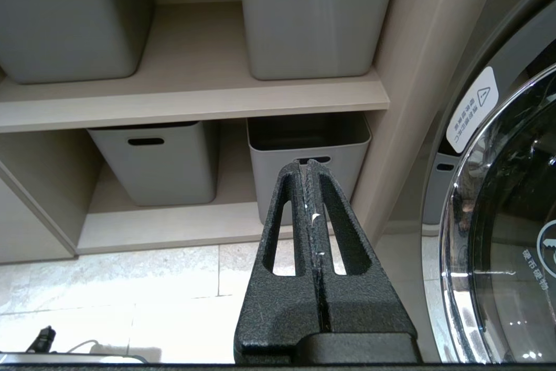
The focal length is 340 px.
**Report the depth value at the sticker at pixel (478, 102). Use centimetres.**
34.0

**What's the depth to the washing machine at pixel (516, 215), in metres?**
0.374

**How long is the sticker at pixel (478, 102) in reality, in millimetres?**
80

